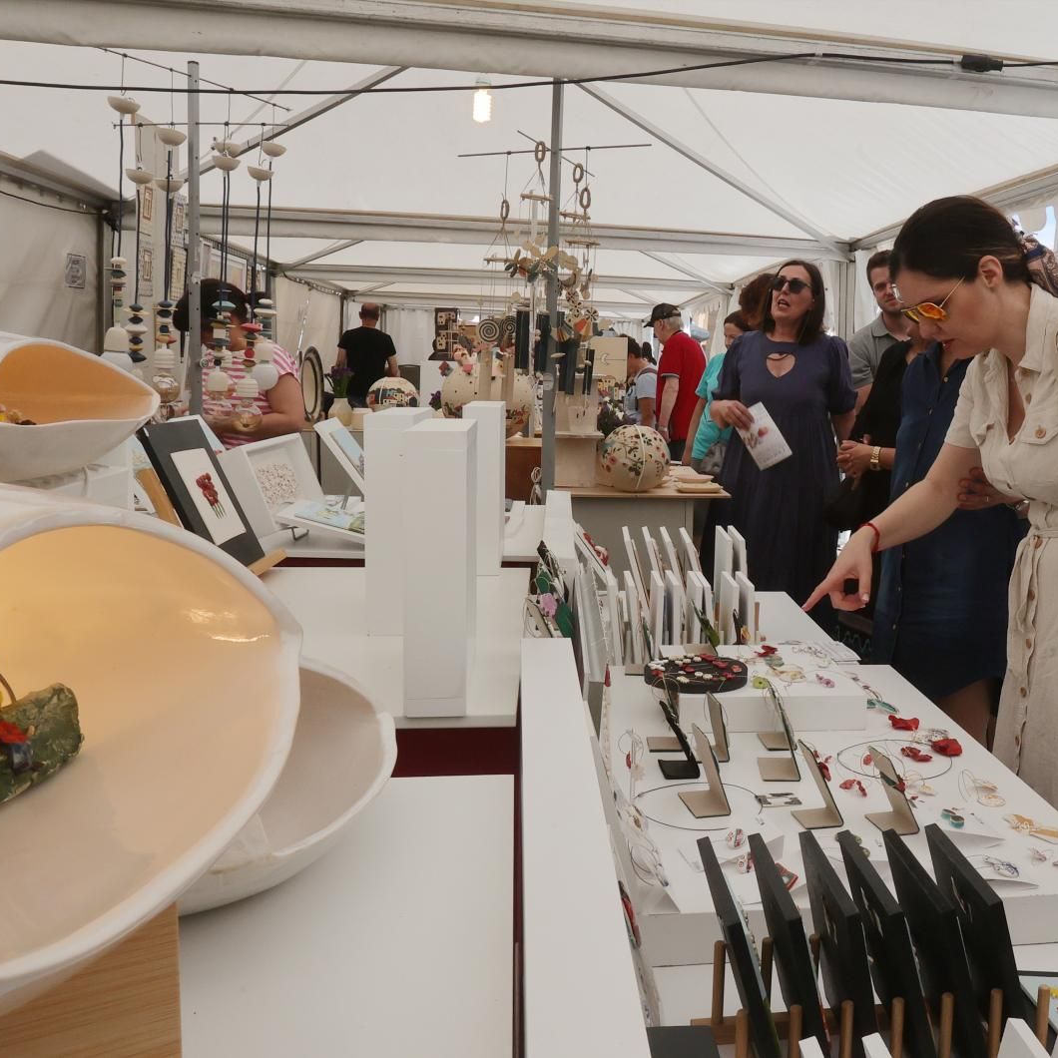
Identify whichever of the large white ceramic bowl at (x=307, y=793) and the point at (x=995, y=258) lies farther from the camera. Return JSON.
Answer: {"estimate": "point at (x=995, y=258)"}
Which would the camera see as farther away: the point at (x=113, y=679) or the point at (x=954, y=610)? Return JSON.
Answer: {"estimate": "point at (x=954, y=610)"}
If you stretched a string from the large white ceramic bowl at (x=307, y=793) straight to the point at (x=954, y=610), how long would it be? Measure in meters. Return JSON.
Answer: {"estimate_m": 1.83}
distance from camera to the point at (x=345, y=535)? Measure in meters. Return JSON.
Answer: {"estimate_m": 2.17}
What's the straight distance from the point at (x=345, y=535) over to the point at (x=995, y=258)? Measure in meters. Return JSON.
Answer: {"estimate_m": 1.24}
